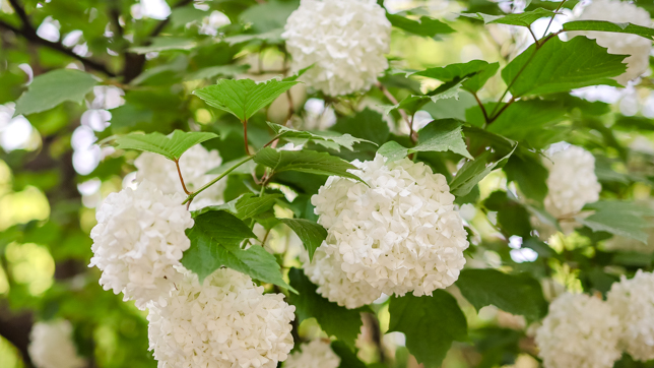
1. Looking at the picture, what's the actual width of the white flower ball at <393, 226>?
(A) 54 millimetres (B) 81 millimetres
(B)
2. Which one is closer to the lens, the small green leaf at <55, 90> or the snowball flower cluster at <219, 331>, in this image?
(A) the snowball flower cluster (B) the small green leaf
(A)
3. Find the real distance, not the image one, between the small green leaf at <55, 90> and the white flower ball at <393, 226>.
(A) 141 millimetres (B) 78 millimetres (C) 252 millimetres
(C)
